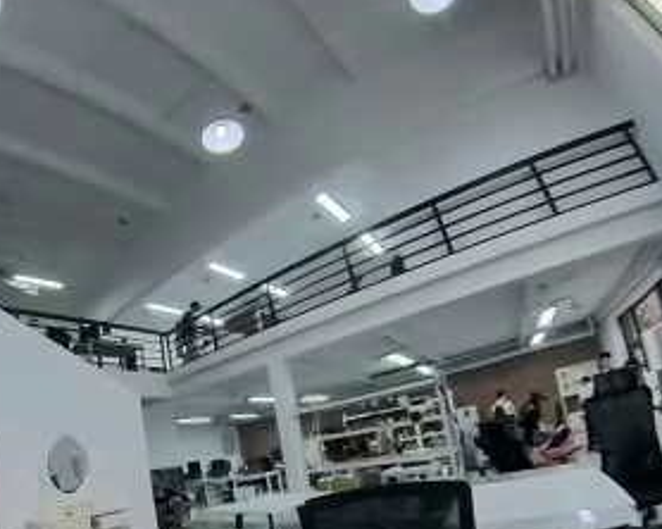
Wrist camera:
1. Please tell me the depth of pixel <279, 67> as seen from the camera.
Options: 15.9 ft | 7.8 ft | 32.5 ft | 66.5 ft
15.9 ft
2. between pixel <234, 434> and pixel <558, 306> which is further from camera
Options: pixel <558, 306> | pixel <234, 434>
pixel <234, 434>
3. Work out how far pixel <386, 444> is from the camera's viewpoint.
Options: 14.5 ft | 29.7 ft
14.5 ft
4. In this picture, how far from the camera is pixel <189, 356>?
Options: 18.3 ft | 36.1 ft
18.3 ft
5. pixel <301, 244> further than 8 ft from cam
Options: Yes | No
Yes
